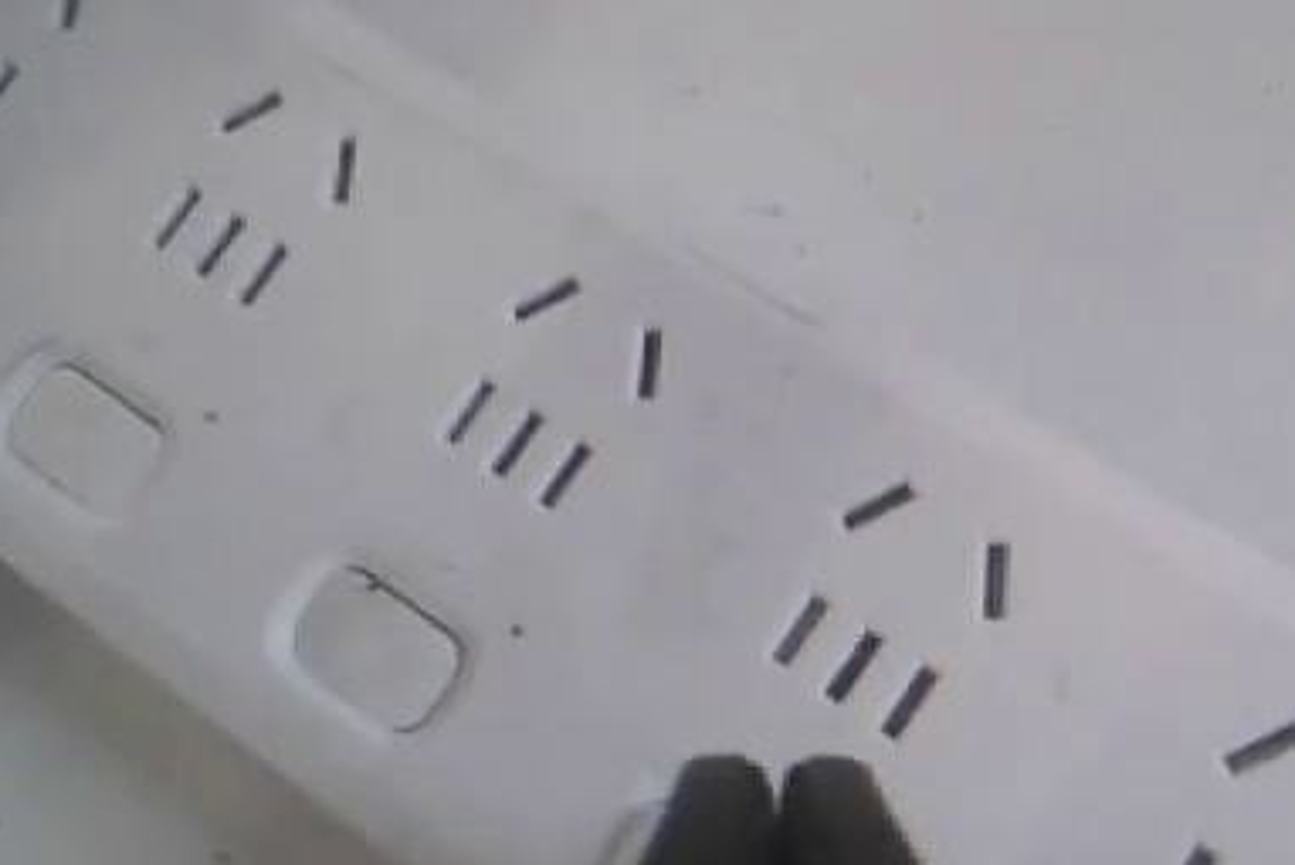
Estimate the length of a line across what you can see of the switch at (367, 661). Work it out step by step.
Real size ≈ 1.1 cm
Edges: (340, 698), (412, 603)
Size in the image = √((412 − 340)² + (698 − 603)²) = 119 px
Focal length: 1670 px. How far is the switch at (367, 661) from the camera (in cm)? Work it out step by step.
Distance = focal length × real size ÷ size in the image = 1670 × 1.1 ÷ 119 = 15.4 cm
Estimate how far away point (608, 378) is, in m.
0.169
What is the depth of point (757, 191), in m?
0.201
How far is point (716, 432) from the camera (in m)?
0.165
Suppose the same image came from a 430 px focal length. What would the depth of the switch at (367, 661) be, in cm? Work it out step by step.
Distance = focal length × real size ÷ size in the image = 430 × 1.1 ÷ 119 = 4.0 cm
